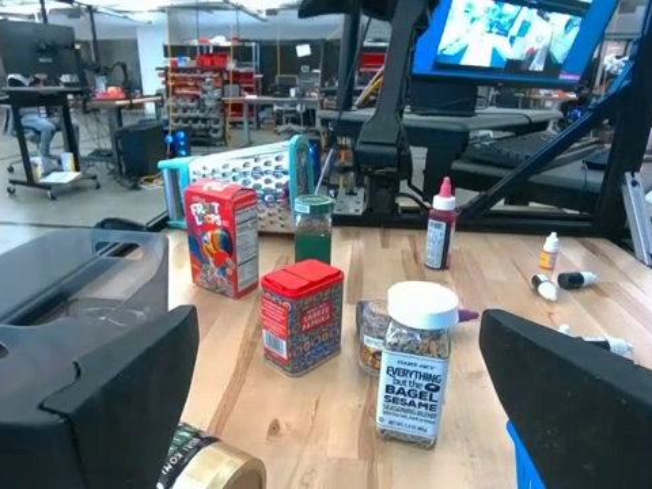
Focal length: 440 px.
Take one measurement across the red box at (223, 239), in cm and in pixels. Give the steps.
Actual size ≈ 8.7 cm
Edge pixels: (188, 239), (257, 239)
Apparent size = 257 − 188 = 69 px
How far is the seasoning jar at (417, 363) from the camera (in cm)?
29.8
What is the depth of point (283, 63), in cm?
409.4
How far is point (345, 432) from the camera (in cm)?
34.9
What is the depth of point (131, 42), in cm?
384.9
